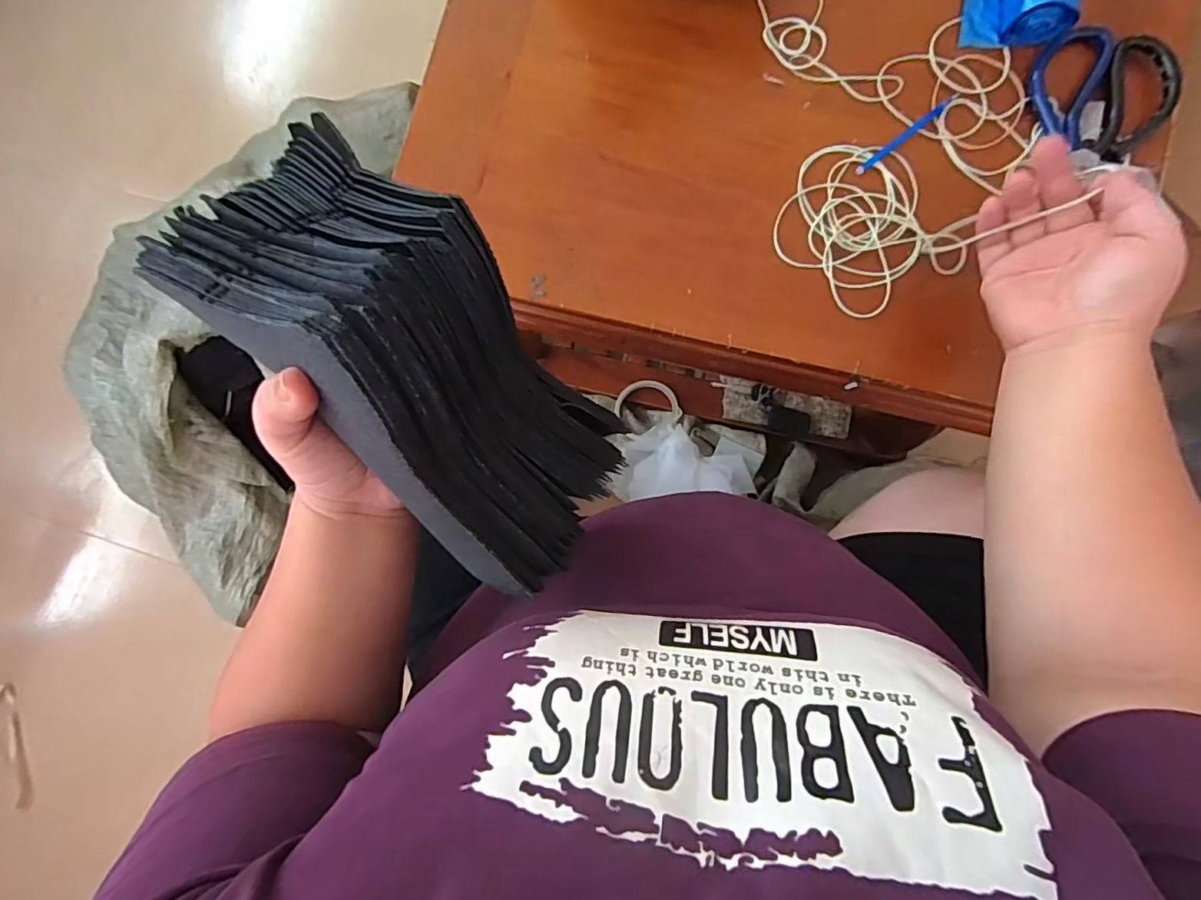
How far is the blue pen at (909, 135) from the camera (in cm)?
44.1
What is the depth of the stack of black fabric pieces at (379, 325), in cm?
24.4
